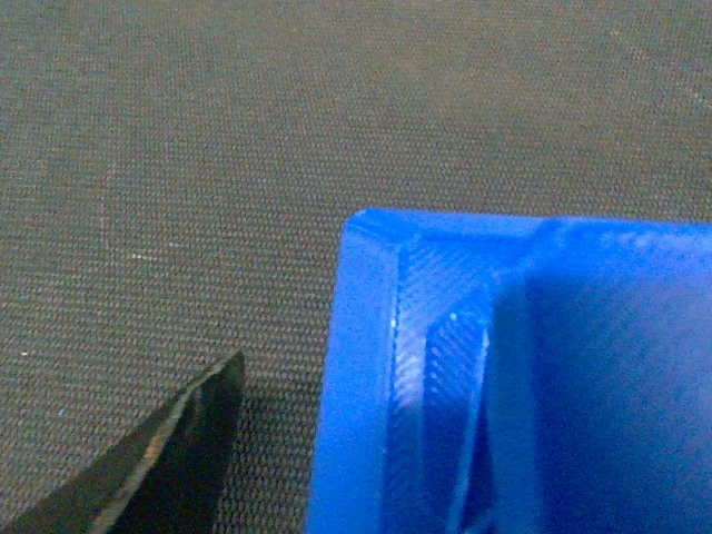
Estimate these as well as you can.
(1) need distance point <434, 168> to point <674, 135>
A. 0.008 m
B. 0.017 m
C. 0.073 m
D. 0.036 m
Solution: C
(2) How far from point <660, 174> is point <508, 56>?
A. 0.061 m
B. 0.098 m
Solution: A
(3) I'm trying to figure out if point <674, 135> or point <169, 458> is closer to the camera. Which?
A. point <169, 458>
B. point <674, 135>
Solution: A
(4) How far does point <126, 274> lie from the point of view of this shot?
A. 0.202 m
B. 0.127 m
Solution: B
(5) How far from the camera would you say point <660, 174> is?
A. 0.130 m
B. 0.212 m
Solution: A
